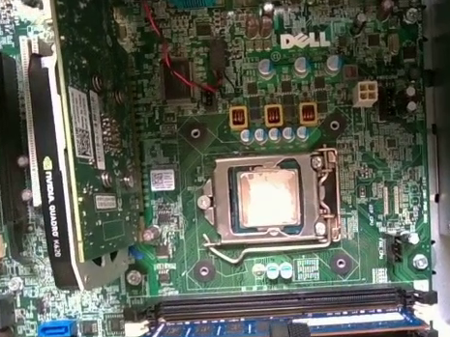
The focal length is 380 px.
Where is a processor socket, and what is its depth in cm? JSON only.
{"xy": [261, 199], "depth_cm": 20.4}
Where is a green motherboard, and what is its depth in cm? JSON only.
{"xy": [272, 90], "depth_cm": 20.5}
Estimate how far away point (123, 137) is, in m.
0.184
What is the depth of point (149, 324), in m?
0.198
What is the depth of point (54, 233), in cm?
14.0
